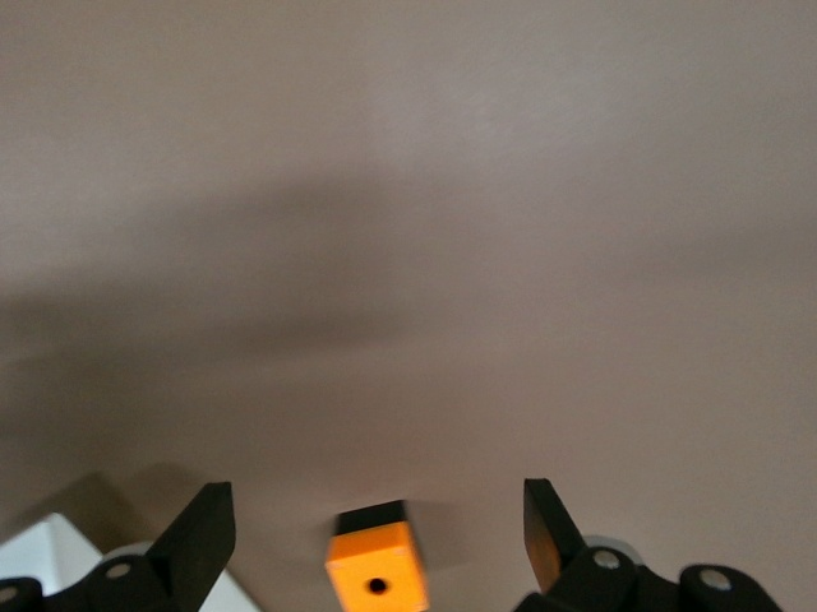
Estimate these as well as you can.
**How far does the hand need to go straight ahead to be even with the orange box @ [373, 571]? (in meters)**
It's 0.264 m.

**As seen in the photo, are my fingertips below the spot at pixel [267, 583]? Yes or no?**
No.

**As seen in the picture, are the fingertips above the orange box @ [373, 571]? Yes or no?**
Yes.

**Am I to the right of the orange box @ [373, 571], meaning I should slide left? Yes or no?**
yes

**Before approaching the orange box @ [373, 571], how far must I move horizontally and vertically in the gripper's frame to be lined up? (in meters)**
Shift 0.022 m left and 0.214 m down.

